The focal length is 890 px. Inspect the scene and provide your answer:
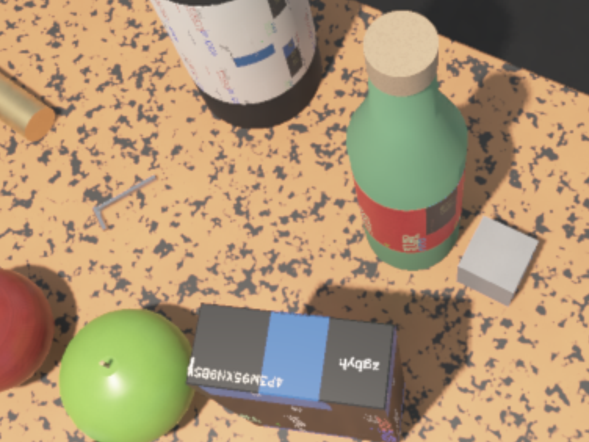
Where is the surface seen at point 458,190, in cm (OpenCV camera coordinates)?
(8.5, -1.6, 45.9)

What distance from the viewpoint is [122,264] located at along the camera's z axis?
1.919 ft

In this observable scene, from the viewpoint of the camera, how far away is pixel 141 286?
578mm

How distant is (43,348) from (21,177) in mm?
137

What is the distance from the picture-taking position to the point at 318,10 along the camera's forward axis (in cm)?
62.6

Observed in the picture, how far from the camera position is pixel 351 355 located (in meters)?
0.38

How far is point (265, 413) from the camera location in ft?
1.49

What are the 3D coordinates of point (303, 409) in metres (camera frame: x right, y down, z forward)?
(0.004, 0.086, 0.413)

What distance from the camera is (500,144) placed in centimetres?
57.4

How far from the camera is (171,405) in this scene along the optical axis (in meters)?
0.50

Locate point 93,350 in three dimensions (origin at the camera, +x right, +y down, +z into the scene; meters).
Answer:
(-0.110, 0.071, 0.495)

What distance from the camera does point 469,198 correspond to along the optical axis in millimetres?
566

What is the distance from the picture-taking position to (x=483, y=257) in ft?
1.70
